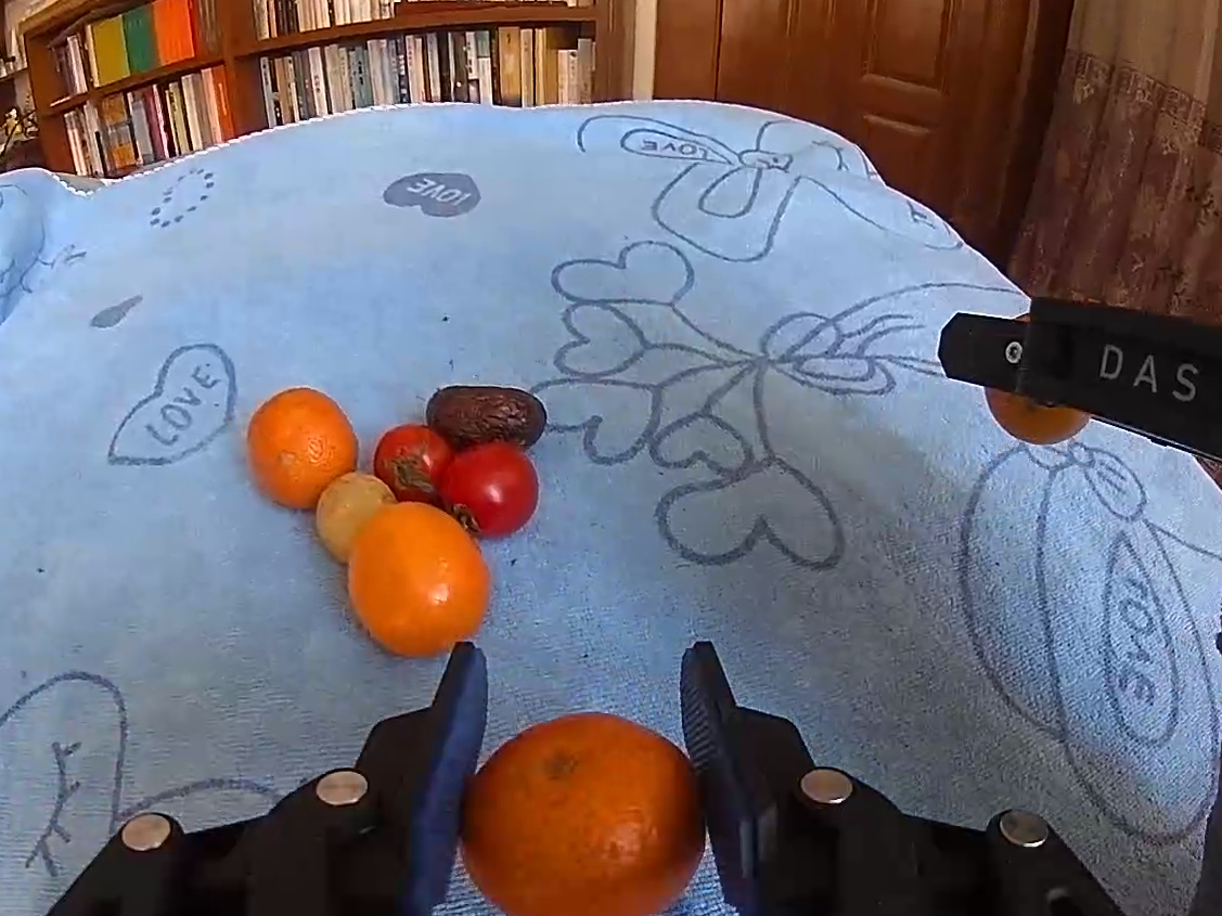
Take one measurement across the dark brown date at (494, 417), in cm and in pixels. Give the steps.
True size ≈ 3.9 cm
Endpoints: (426, 417), (547, 417)
Apparent size = 547 - 426 = 121 px
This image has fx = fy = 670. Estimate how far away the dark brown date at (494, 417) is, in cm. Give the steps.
Distance from the camera = focal length · true size / apparent size = 670 · 3.9 / 121 = 21.6 cm
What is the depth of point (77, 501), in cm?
20.5
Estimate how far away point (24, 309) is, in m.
0.301
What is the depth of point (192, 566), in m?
0.190
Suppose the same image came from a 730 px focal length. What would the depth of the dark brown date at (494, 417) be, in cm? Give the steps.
Distance from the camera = focal length · true size / apparent size = 730 · 3.9 / 121 = 23.5 cm
